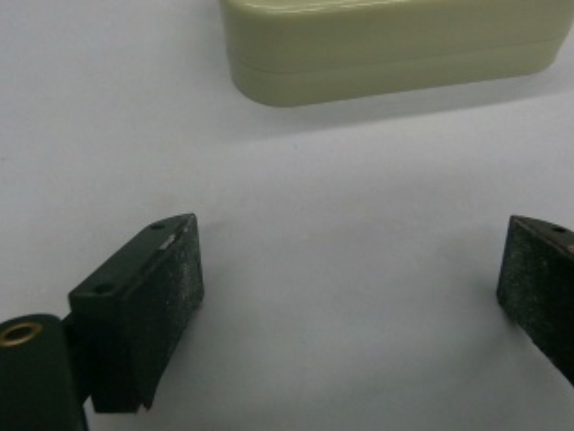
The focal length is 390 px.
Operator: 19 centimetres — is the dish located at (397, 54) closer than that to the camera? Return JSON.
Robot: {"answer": true}
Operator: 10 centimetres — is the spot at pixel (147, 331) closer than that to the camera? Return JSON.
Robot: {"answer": true}
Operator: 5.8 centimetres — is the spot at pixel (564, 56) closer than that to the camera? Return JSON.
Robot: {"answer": false}
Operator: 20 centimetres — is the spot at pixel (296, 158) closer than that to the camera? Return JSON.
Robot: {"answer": true}
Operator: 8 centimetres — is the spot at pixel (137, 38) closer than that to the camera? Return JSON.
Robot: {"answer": false}
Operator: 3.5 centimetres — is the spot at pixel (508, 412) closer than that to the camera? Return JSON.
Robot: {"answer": false}
